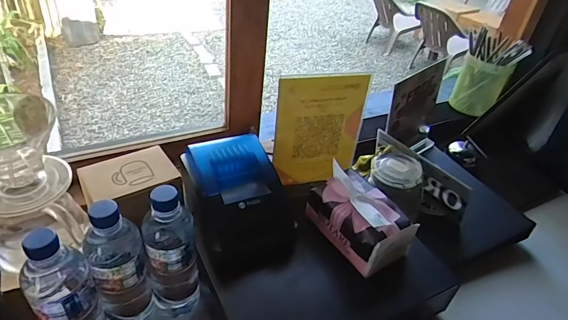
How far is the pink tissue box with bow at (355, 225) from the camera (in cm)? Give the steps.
Edges: (318, 187), (399, 258)
Physical size: about 15.8 cm
Apparent size = sqrt((399 - 318)^2 + (258 - 187)^2) = 108 px
Focal length: about 390 px
Depth = focal length * physical size / apparent size = 390 * 15.8 / 108 = 57.1 cm
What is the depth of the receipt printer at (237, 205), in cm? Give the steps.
Edges: (216, 139), (257, 267)
Physical size: about 19.7 cm
Apparent size = sqrt((257 - 216)^2 + (267 - 139)^2) = 134 px
Depth = focal length * physical size / apparent size = 390 * 19.7 / 134 = 57.3 cm
